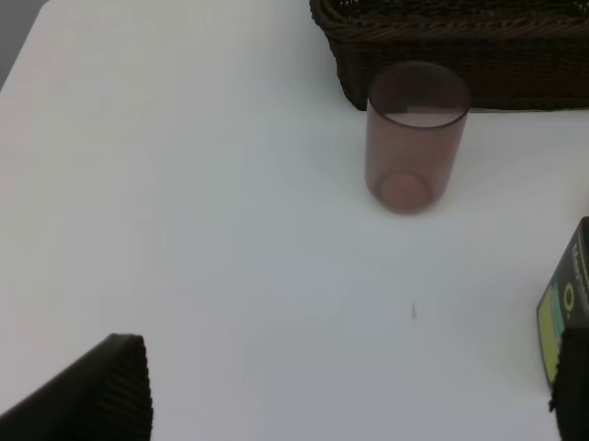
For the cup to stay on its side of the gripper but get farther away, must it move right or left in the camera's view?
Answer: right
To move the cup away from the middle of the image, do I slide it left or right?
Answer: right
